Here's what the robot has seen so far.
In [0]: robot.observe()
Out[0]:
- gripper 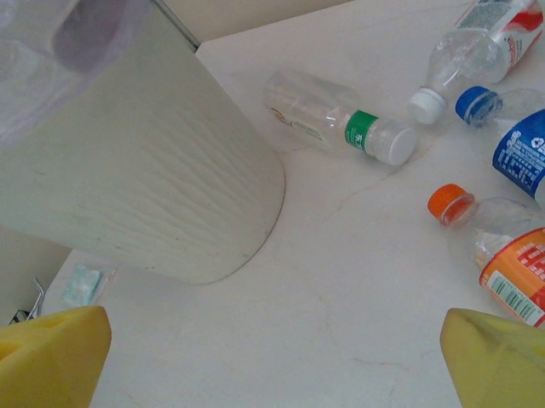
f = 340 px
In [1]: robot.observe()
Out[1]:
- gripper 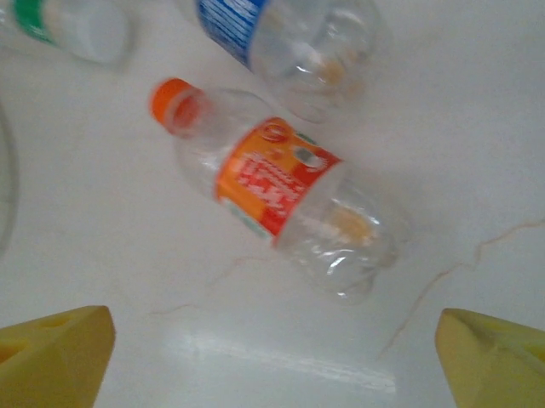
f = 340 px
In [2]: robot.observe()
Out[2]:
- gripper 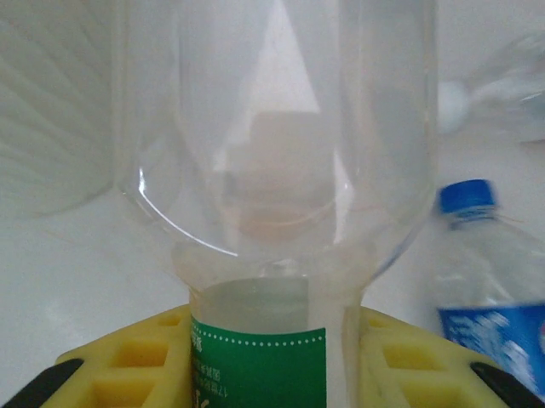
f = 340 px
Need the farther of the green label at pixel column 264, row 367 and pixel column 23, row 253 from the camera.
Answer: pixel column 23, row 253
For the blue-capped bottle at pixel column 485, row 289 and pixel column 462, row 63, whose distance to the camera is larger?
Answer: pixel column 462, row 63
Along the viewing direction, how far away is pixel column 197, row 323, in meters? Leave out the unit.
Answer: 0.066
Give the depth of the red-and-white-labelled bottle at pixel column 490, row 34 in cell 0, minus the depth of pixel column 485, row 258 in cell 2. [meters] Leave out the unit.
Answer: 0.102
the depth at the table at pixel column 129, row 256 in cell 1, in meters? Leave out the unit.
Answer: 0.250
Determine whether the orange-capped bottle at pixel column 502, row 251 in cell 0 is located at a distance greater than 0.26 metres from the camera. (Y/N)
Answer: N
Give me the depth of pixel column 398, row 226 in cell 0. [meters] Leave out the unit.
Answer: 0.311
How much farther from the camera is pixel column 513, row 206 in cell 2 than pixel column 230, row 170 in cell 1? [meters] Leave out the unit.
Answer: 0.070
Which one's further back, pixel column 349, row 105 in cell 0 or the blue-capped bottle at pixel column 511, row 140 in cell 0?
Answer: pixel column 349, row 105 in cell 0
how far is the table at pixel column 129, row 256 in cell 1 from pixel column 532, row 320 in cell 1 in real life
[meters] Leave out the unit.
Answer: 0.253
